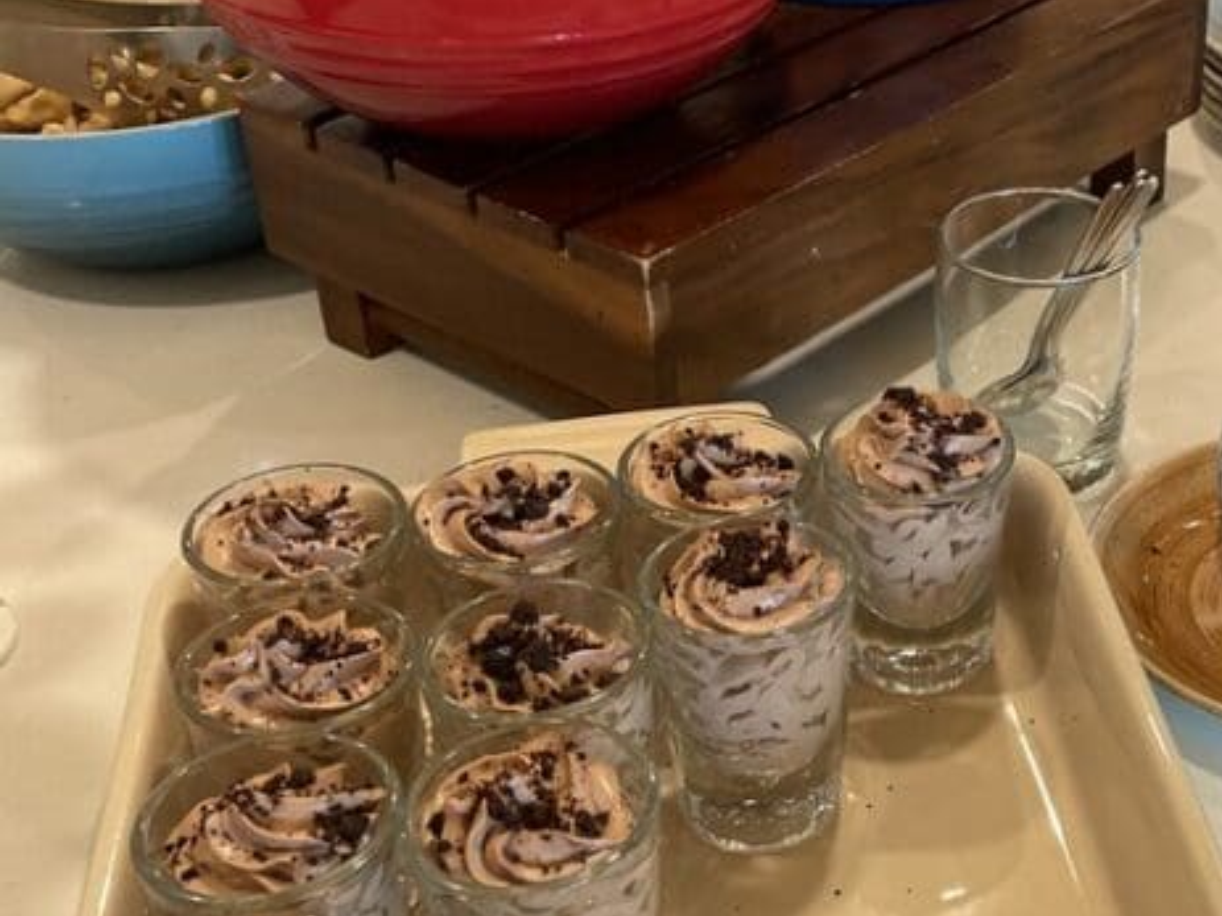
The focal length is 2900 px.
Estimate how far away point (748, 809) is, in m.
0.950
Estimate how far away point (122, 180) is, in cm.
118.5
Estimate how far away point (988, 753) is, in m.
0.996
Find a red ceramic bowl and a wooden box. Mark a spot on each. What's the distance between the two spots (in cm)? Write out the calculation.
Red ceramic bowl: pixel (479, 17), depth ≈ 106.2 cm
Wooden box: pixel (735, 183), depth ≈ 110.5 cm
Gap across the image ≈ 10.6 cm
Depth gap = 110.5 - 106.2 = 4.3 cm
Straight-line distance = √(gap across the image² + depth gap²) = √(10.6² + 4.3²) = 11.4 cm
